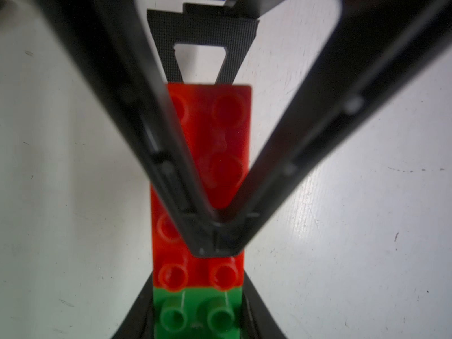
| the green brick at (196, 311) distance (gripper tips) | 1.1 inches. |
